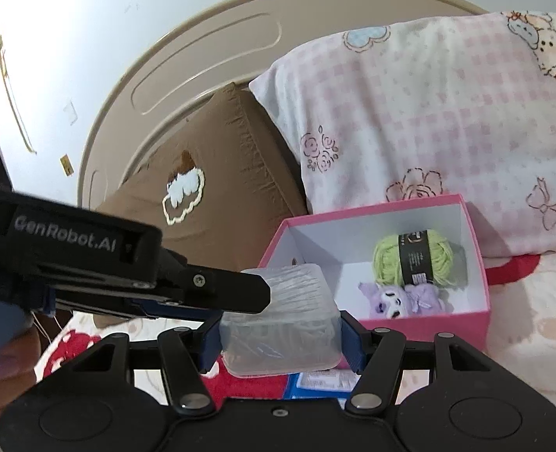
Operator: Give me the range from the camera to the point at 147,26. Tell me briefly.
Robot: Roughly 57.6 centimeters from the viewpoint.
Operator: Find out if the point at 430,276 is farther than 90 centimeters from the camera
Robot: nope
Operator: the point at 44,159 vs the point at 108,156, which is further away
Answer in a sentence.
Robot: That would be the point at 44,159.
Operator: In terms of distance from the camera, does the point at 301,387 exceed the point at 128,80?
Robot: nope
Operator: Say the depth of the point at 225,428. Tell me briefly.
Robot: Close to 4.7 centimeters.
